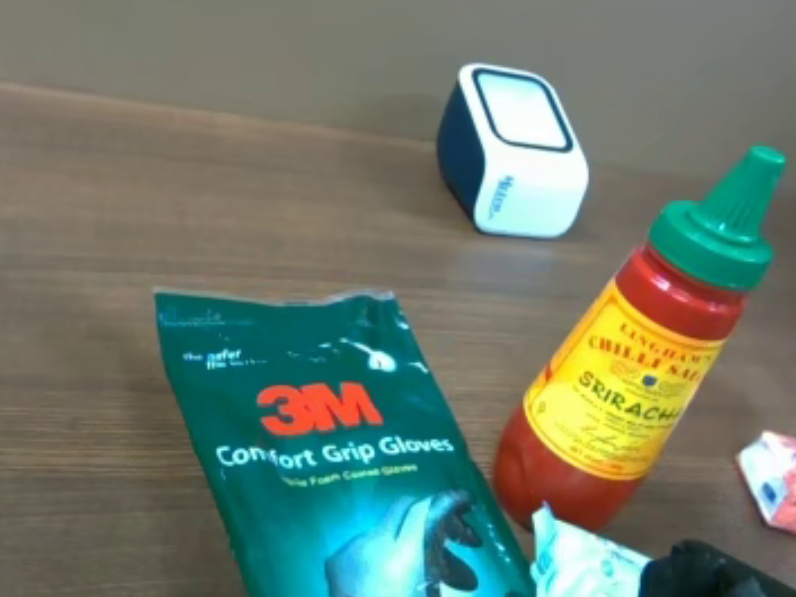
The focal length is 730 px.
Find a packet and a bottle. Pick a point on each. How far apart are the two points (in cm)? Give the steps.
Packet: pixel (373, 544), depth ≈ 28.2 cm
Bottle: pixel (609, 395), depth ≈ 29.5 cm
Gap across the image ≈ 11.2 cm
Depth gap = 29.5 - 28.2 = 1.3 cm
Total distance = √(gap across the image² + depth gap²) = √(11.2² + 1.3²) = 11.3 cm
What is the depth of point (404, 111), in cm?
64.6
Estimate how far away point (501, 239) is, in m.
0.55
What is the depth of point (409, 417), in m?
0.35
